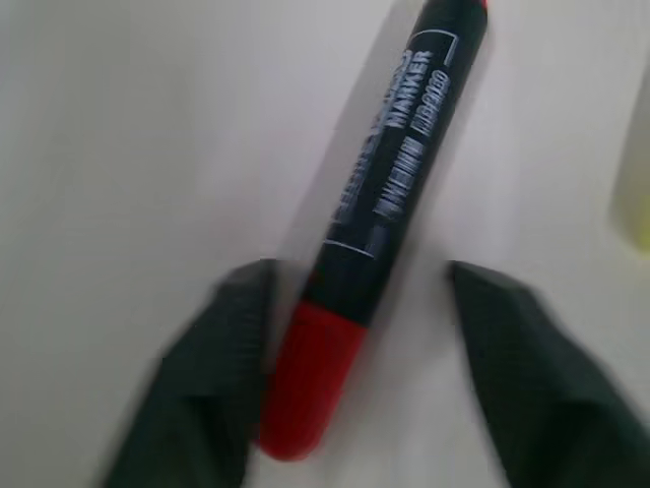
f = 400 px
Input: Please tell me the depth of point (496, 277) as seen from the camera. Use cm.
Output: 9.0 cm, roughly.
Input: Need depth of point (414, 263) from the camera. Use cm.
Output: Close to 10.0 cm.
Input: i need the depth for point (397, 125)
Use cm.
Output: Its depth is about 9.3 cm.
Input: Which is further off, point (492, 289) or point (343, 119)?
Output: Looks like point (343, 119).
